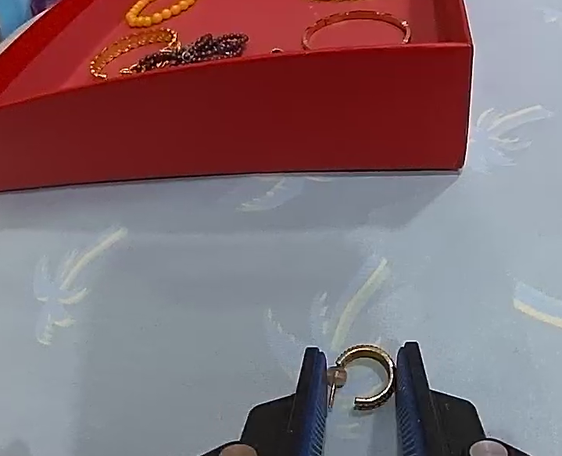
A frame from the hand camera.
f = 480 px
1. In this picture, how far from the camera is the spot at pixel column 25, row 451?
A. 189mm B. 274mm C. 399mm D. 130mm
D
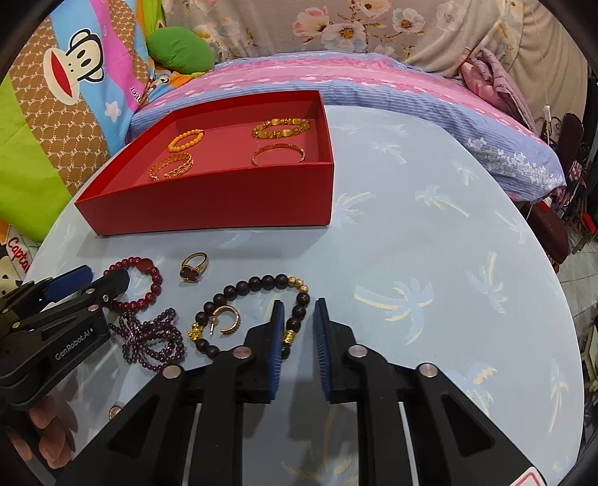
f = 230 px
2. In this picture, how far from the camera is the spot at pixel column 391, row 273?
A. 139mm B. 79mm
A
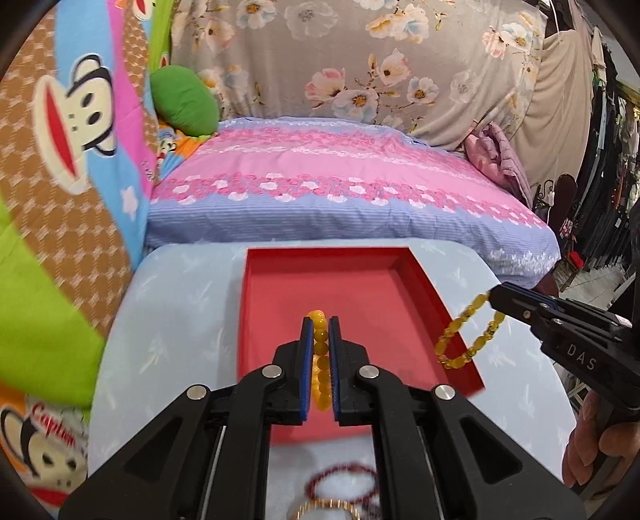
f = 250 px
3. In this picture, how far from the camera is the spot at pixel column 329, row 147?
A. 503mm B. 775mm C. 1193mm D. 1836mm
B
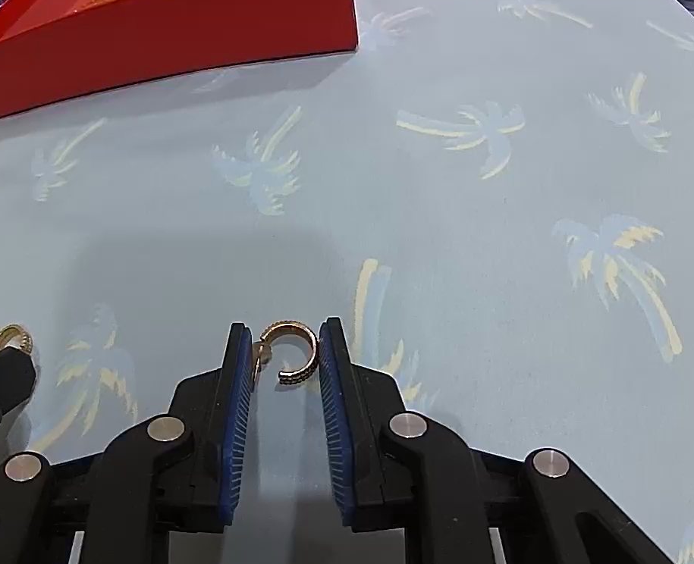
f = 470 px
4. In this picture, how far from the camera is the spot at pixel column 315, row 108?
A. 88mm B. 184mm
B
